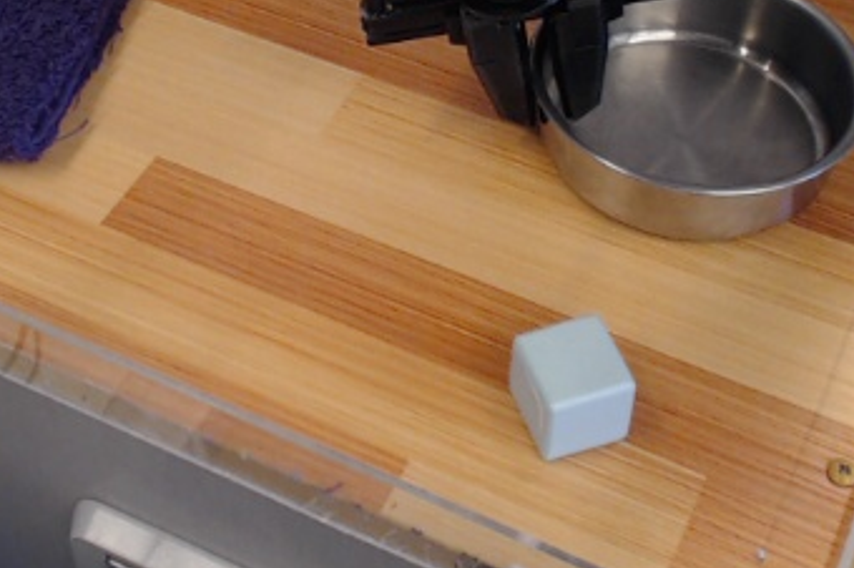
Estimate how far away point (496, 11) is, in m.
0.430
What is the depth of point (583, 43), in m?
0.439
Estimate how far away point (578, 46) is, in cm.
43.9
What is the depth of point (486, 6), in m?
0.432
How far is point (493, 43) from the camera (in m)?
0.437
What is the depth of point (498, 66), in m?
0.444
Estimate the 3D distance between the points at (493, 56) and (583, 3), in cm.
3.1
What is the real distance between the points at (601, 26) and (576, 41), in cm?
0.9
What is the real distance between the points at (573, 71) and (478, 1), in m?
0.038
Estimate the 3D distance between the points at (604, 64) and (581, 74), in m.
0.007
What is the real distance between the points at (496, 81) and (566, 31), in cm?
2.8
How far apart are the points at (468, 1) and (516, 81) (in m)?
0.031
